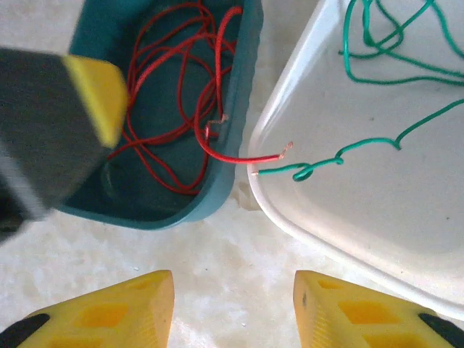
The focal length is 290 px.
What's the straight-line gap from fingertip to the white tray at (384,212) in cm?
Answer: 14.7 centimetres.
What's the straight-line gap from fingertip to the teal bin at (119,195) in cm?
Answer: 20.9 centimetres.
